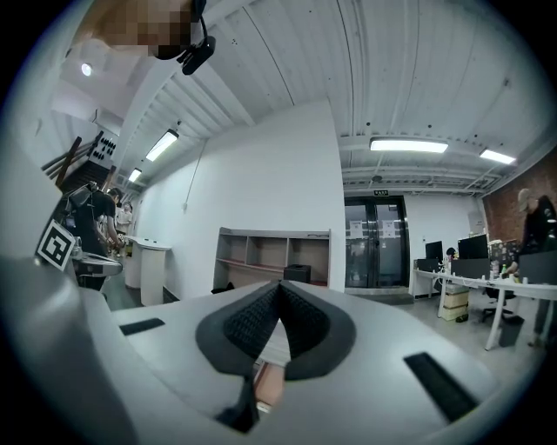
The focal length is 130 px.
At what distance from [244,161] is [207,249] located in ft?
3.51

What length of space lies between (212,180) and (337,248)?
1.61m

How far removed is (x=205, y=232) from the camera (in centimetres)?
136.0

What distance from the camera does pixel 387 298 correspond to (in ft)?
7.81

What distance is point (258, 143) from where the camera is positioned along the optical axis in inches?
54.88

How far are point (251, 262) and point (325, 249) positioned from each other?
54.5 cm

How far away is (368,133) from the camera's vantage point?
5.400 feet

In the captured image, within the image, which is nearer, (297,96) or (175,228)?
(297,96)

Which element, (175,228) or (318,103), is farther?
(175,228)

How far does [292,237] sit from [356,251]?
10.641 feet

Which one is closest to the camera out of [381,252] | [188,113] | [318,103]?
[318,103]

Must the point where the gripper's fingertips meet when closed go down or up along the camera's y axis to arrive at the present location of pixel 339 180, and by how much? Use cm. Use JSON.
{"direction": "up", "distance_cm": 34.1}

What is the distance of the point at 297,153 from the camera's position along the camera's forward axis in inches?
45.39

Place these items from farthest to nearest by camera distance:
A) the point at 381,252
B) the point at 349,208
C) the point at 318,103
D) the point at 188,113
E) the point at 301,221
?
1. the point at 349,208
2. the point at 381,252
3. the point at 188,113
4. the point at 318,103
5. the point at 301,221

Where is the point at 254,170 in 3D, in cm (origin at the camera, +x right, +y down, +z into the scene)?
(-27.3, -48.4, 129.7)

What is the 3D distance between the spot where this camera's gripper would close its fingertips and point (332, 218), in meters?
0.88

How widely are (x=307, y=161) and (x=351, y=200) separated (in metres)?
3.17

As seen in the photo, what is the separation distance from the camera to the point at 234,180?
1.38 metres

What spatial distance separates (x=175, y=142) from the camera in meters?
2.01

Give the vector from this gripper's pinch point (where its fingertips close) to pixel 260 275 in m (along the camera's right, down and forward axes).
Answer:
(-0.153, 0.408, 0.869)

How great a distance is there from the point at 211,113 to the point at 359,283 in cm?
486.7

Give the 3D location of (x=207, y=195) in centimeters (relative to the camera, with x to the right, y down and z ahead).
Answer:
(-92.3, -27.2, 151.1)

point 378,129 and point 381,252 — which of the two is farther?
point 381,252

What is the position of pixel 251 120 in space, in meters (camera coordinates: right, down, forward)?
(-0.399, -1.298, 1.490)

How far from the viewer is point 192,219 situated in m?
1.53

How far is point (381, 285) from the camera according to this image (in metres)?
2.76

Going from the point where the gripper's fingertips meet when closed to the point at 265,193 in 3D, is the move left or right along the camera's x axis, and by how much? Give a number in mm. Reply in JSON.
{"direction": "left", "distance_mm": 130}
